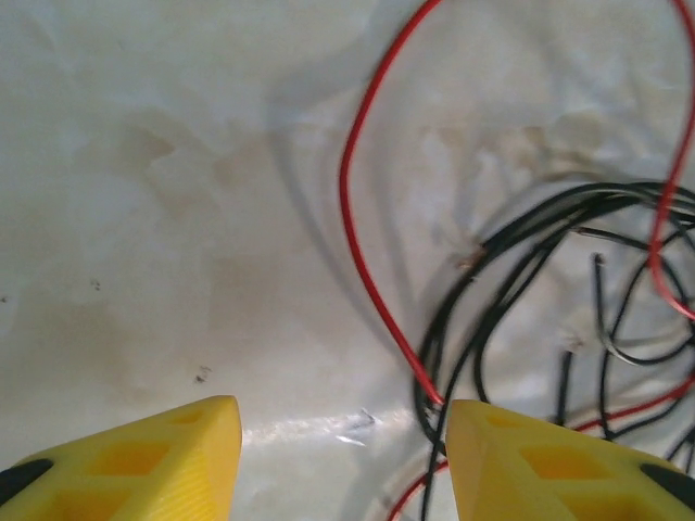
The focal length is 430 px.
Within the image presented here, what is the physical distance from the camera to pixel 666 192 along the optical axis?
0.581 feet

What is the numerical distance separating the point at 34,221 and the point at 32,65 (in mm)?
38

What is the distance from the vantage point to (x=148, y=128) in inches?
4.50

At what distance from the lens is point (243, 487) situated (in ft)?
0.44

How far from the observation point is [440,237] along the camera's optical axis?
149 millimetres

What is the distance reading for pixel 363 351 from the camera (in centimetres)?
14.3

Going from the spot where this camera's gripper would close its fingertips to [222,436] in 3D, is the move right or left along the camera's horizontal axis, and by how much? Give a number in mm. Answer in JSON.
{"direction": "left", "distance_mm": 24}

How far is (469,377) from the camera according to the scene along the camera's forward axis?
159mm

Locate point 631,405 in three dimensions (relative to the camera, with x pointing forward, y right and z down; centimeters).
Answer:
(19.2, 13.3, 6.4)

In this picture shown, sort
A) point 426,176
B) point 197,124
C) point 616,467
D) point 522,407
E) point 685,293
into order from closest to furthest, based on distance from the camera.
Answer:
point 616,467, point 197,124, point 426,176, point 522,407, point 685,293

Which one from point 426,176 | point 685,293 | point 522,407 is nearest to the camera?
point 426,176

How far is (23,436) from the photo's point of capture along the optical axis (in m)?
0.11

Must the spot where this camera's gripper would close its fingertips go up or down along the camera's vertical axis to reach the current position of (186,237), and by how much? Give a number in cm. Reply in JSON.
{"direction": "up", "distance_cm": 4.2}

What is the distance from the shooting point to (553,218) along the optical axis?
0.16 metres

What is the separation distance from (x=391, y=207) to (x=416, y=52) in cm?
5.1

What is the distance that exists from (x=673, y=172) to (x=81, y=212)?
8.70 inches

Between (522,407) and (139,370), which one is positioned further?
(522,407)

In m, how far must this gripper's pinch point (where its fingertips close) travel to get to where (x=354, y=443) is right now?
0.06

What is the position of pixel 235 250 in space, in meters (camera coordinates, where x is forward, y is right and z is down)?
(0.125, -0.031, -0.004)

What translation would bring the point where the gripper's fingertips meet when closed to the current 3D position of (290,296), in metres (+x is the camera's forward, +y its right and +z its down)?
(0.039, -0.016, -0.024)

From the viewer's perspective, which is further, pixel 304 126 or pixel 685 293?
pixel 685 293

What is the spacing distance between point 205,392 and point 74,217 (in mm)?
60

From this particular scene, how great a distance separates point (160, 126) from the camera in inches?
4.54

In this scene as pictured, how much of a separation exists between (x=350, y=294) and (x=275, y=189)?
0.04 m

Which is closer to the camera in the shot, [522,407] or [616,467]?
[616,467]

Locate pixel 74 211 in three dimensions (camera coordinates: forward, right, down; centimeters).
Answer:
(11.0, -6.9, -1.4)

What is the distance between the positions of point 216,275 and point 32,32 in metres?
0.07
